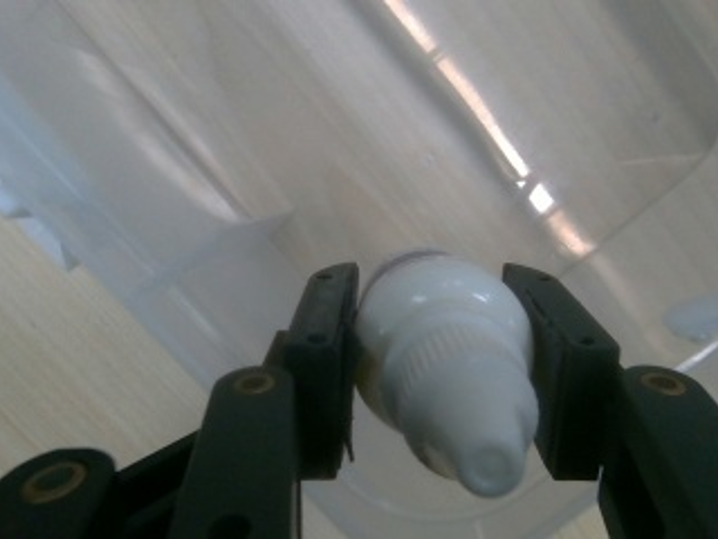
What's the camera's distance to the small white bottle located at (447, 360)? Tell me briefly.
Looks like 0.069 m.
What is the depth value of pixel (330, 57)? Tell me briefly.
The camera is 0.190 m from pixel (330, 57).
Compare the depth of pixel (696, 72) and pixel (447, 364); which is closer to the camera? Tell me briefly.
Pixel (447, 364), it seems.
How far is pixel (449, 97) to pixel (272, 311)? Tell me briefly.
The distance is about 0.114 m.
